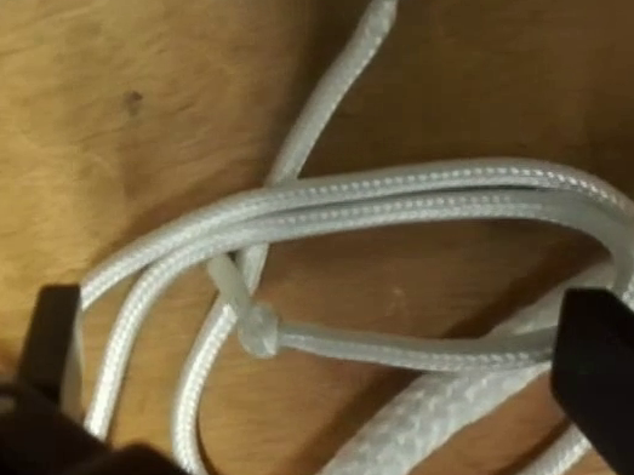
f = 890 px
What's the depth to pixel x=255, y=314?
Approximately 0.213 m.
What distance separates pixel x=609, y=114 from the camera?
Approximately 0.199 m.
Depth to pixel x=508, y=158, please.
Approximately 0.199 m.
